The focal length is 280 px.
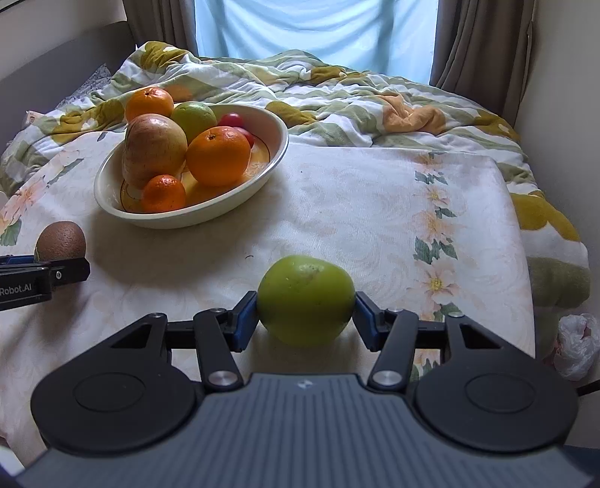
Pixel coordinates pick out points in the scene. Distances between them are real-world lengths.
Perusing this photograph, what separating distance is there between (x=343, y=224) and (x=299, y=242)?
39 millimetres

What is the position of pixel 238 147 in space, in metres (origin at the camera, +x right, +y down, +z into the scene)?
(-0.053, -0.068, 0.219)

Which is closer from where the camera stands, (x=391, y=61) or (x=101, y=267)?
(x=101, y=267)

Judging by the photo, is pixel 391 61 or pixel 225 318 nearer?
pixel 225 318

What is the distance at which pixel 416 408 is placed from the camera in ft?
0.150

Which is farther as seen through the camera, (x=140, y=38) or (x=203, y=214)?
(x=140, y=38)

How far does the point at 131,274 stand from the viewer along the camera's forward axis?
0.184 m

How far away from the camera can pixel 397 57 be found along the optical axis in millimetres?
1152

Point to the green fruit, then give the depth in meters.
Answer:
(306,298), 0.114 meters

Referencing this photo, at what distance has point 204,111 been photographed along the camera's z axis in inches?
10.55

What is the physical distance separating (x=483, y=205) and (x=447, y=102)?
0.839 meters

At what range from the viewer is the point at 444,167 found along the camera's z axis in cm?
27.1

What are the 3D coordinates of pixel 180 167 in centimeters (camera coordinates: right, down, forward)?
(-10.8, -5.5, 22.5)

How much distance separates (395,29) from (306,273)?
143.2 cm

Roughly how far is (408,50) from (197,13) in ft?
3.777

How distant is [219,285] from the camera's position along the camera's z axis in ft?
0.592

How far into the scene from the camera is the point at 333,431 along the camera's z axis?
0.136 ft

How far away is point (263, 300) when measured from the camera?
12.2cm
